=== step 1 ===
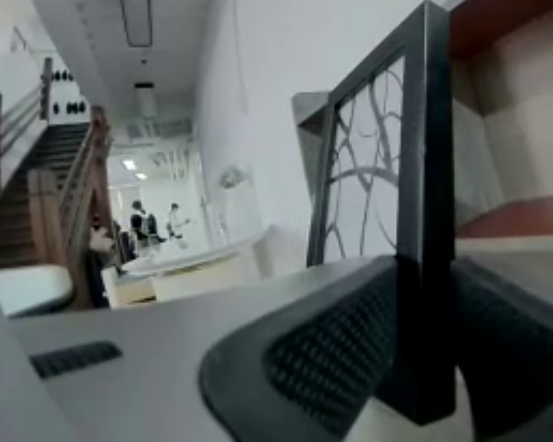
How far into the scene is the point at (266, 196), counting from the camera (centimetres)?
135.5

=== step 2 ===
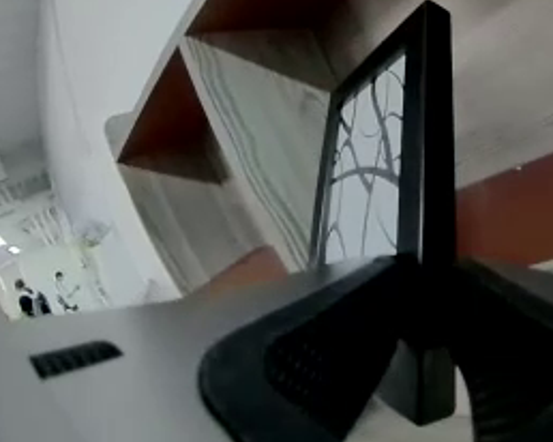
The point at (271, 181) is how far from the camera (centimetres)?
23.7

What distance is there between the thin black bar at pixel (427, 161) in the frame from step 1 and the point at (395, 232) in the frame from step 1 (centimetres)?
3.0

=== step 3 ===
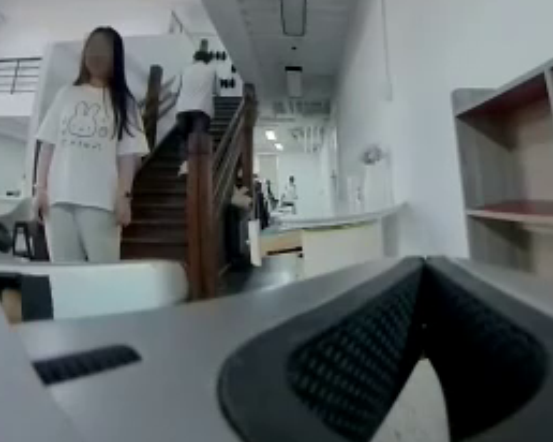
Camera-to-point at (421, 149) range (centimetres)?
114.7

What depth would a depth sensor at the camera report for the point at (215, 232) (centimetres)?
290.8

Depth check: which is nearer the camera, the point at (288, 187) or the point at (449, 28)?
point at (449, 28)

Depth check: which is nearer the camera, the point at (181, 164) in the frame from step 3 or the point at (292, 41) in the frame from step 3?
point at (292, 41) in the frame from step 3

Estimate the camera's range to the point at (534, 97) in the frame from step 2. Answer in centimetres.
16.3

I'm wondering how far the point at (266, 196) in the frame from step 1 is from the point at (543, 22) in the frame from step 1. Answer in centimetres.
120.2

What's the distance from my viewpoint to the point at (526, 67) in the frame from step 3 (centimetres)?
45.0

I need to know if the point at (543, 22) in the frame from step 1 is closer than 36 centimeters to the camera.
Yes

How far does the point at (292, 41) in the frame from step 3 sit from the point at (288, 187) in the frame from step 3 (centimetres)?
224.0

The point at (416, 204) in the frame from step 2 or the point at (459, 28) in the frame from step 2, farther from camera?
point at (459, 28) in the frame from step 2

